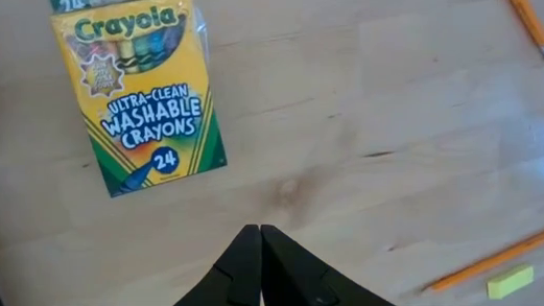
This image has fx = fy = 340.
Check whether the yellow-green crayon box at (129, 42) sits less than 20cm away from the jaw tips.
Yes
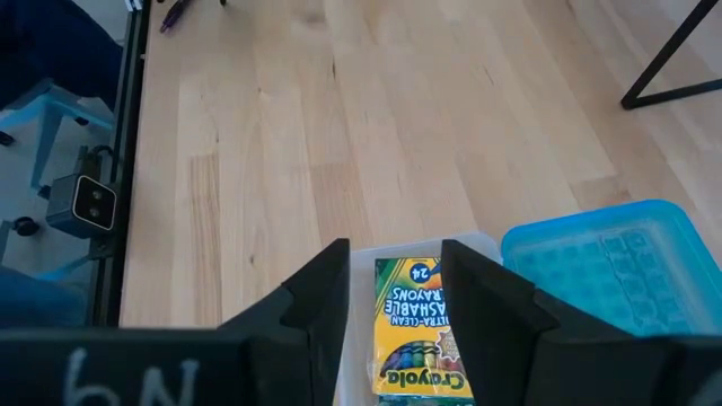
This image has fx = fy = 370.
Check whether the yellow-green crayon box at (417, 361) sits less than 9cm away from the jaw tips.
No
